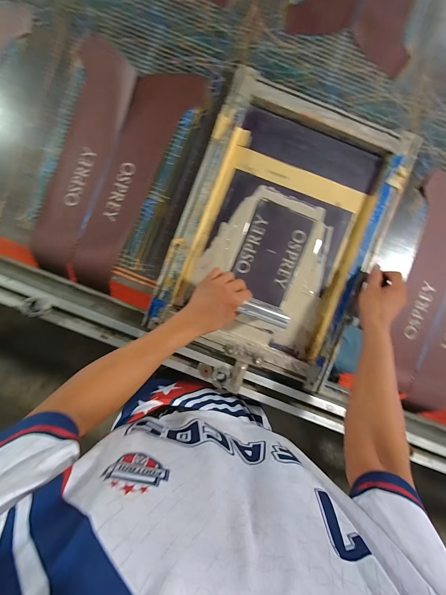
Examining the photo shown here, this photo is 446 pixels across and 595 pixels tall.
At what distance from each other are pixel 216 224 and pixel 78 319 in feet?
1.13

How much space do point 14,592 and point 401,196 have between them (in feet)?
2.31

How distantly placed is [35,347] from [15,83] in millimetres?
1163

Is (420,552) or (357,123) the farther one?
(357,123)

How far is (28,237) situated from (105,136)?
0.26 meters

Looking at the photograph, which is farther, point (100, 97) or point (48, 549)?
point (100, 97)

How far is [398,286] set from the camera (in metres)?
0.47

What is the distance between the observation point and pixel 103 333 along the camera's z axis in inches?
20.66

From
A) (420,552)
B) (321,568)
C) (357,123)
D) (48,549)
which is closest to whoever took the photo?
(48,549)

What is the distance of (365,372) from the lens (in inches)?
16.23

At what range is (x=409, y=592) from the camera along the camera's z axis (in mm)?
200

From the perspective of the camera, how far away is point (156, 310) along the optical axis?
52.1 centimetres

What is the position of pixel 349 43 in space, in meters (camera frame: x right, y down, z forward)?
(0.257, -0.514, 0.528)

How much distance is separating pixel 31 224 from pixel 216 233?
0.38 meters

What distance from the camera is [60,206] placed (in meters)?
0.53

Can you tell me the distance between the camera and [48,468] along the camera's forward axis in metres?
0.22

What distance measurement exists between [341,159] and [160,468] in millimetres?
604

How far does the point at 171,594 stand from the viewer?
14.7 cm

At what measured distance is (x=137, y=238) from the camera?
0.54 meters

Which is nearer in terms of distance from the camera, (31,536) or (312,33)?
(31,536)

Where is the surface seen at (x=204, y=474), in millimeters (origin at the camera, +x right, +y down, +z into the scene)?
(-19, 176, 260)

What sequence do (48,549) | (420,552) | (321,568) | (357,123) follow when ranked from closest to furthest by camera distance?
(48,549), (321,568), (420,552), (357,123)

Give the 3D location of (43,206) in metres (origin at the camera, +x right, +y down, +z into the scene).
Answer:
(-0.368, -0.188, 0.536)
